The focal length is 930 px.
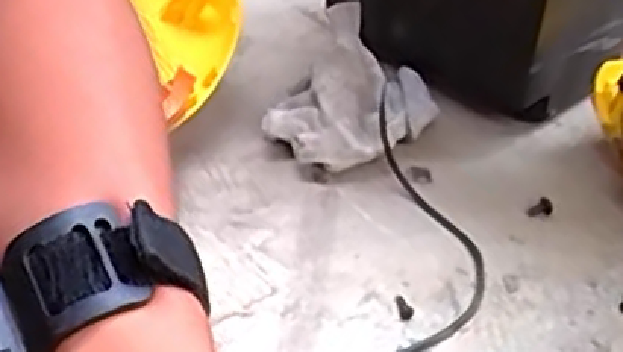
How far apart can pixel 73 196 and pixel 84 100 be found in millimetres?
32

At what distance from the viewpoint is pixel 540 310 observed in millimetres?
547

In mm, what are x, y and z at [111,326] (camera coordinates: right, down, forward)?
(-56, 42, 261)

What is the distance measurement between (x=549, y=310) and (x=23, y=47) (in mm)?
361

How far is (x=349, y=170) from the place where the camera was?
24.72 inches

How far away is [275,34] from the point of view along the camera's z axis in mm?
787

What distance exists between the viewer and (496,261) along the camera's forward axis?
57.3 cm

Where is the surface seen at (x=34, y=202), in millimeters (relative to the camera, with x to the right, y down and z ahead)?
(-85, 8, 285)

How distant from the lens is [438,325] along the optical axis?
1.740 feet

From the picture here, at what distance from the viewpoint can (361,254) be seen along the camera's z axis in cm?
57.0

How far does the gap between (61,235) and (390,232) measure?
34.6cm

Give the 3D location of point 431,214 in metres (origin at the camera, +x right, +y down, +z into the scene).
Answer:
(0.077, 0.025, 0.605)

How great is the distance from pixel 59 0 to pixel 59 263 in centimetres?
9.2

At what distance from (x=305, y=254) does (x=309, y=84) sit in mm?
143

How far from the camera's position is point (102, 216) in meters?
0.28

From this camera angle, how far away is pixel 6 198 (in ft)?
0.95

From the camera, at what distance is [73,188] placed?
0.28 m

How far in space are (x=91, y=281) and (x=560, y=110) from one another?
47.8 centimetres
